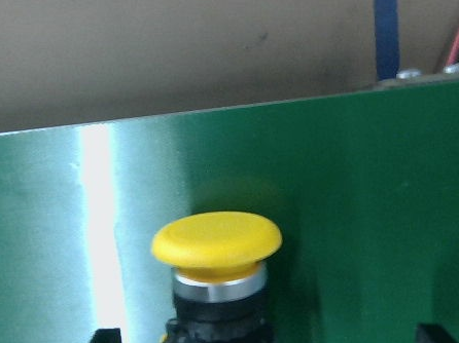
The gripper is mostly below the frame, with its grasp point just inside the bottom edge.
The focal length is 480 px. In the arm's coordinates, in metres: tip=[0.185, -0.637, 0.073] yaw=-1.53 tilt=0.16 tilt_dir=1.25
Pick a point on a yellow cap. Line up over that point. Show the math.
Yellow cap: at (213, 246)
Spot straight below the gripper: (265, 336)
Gap right in the picture ≈ -0.014 m
Gap up in the picture ≈ 0.034 m
Picture right, in the arm's axes = (cos(yaw), sin(yaw)) = (cos(-1.53), sin(-1.53)) = (0.041, -0.999)
Picture up, in the arm's axes = (-sin(yaw), cos(yaw)) = (0.999, 0.041)
Move = gap right * picture right + gap up * picture up = -0.014 * (0.041, -0.999) + 0.034 * (0.999, 0.041) = (0.033, 0.015) m
Goal = tip + move = (0.185, -0.637) + (0.033, 0.015) = (0.218, -0.622) m
Distance to move = sqrt(0.033^2 + 0.015^2) = 0.036 m
Already lined up (within 0.02 m)? 0.036 >= 0.02, so no
